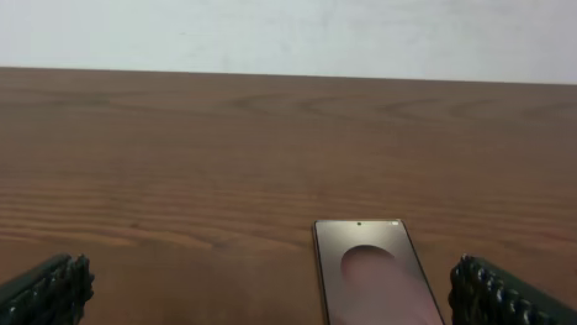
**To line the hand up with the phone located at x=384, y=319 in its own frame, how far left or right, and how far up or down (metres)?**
right 0.077 meters, down 0.155 meters

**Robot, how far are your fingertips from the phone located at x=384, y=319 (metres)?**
around 0.208 meters

